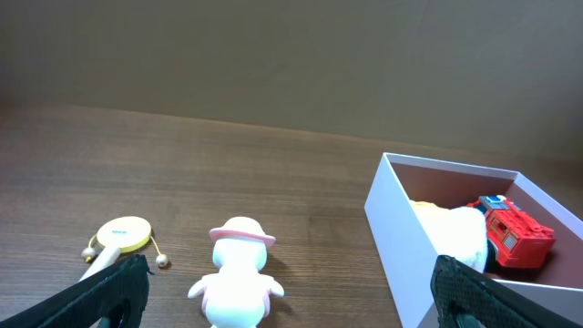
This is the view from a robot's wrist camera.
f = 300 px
The side-to-side move that centers the gripper on the red fire truck @ (523, 240) is 244 mm to the right.
For the fingertips to be even with the red fire truck @ (523, 240), the arm must advance 172 mm.
